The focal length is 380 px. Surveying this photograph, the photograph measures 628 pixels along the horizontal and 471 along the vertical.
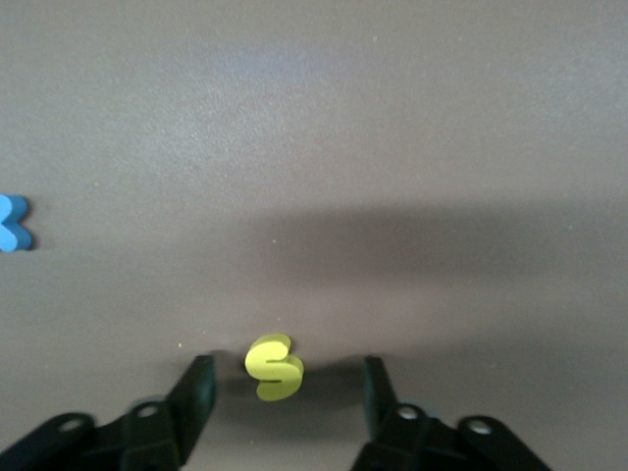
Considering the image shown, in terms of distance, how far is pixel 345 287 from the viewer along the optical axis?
15.1 centimetres

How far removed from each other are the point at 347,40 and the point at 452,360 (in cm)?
13.1

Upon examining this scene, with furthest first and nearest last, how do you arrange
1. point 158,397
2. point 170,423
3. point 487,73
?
point 158,397, point 487,73, point 170,423

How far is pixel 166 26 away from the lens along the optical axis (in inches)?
5.63

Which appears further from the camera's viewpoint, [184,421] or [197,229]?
[197,229]

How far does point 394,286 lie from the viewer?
0.150m

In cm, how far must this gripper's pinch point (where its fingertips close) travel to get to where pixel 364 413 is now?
3.4

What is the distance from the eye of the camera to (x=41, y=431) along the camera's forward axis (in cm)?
10.4

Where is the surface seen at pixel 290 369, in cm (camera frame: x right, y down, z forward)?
(-1.0, 5.2, 14.8)

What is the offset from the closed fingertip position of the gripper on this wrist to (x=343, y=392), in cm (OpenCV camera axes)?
(2.2, 0.5, -0.7)

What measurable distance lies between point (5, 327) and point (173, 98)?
12.2 cm

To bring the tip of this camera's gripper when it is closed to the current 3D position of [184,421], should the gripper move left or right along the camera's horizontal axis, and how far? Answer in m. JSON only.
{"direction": "left", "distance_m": 0.032}

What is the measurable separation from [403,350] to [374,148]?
0.267ft

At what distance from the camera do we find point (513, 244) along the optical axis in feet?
0.481

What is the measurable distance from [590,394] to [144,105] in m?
0.212

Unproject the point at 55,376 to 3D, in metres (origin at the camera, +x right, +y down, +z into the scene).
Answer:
(-0.113, 0.060, 0.163)

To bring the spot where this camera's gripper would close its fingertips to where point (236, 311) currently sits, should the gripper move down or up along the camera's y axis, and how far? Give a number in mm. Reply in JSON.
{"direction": "up", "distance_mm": 29}

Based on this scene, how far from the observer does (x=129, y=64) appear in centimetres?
14.5

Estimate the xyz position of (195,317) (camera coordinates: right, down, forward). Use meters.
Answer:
(-0.050, 0.033, 0.156)

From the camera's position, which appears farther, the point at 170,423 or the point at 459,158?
the point at 459,158

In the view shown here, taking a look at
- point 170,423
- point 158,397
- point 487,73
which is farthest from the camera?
point 158,397

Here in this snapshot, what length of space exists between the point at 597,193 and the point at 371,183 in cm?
8.6

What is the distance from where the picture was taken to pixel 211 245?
0.498 feet

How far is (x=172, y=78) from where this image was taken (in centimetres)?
14.5

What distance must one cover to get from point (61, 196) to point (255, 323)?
94mm

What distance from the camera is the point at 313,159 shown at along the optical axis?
0.146 m

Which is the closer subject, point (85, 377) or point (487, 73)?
point (487, 73)
